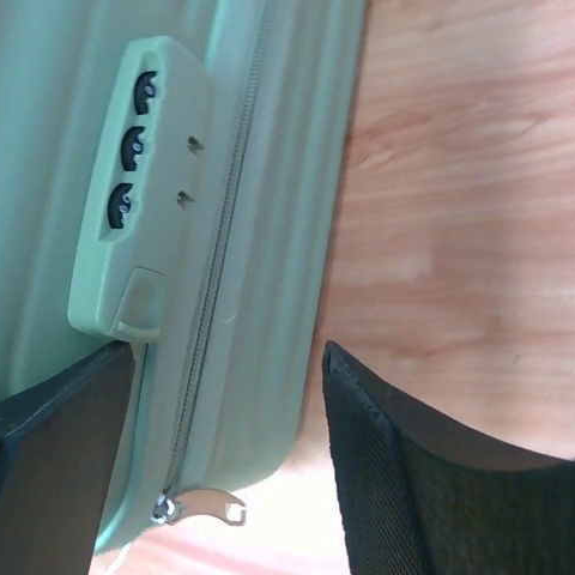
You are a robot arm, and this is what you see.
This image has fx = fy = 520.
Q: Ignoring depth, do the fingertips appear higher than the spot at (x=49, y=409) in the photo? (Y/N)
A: Y.
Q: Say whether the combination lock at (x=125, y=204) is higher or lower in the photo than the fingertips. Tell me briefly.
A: The combination lock at (x=125, y=204) is higher in the photo.
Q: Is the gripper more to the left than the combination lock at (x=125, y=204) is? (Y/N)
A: N
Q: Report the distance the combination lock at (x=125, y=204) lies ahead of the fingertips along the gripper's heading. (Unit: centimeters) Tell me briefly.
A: 2.7 centimetres forward.
